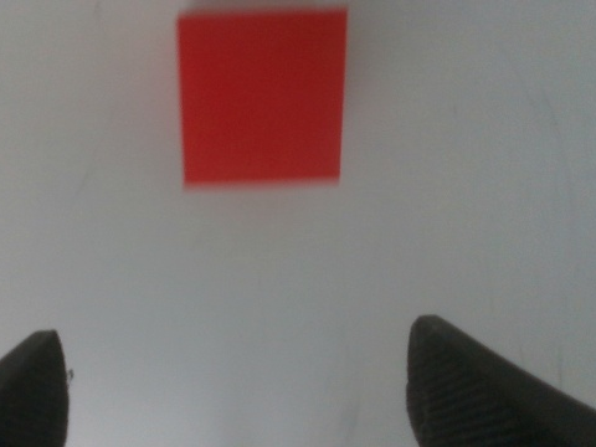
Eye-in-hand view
1. In the approach direction, what's the distance between the fingertips and the red cube?
[a] 2 inches
[b] 3 inches
[c] 5 inches
b
2. Could you tell me the side and height adjustment to line the gripper up with the red cube?
[a] right by 0 inches and up by 2 inches
[b] right by 0 inches and down by 2 inches
a
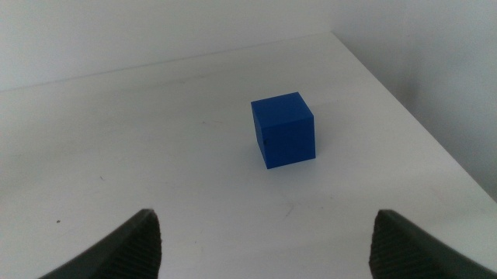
3. In the approach direction, what's the distance between the fingertips and the blue cube?
[a] 4 inches
[b] 8 inches
[c] 34 inches
[d] 17 inches
b
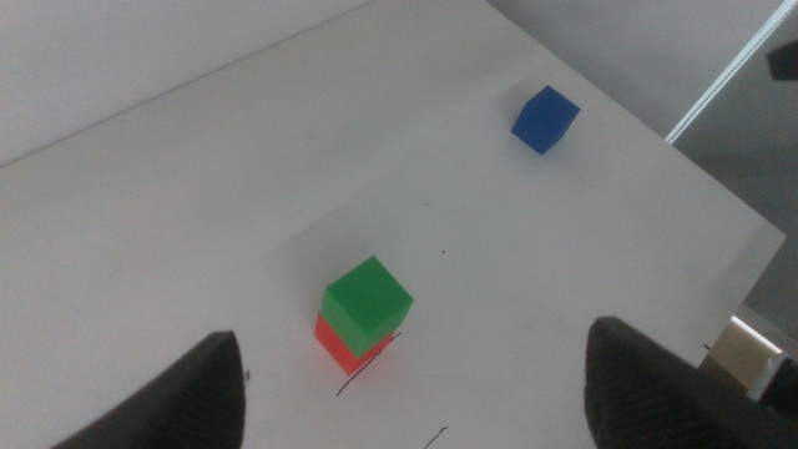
4. In the approach direction, what's the distance between the fingertips and the green cube?
[a] 6 inches
[b] 2 inches
[c] 3 inches
[d] 11 inches
d
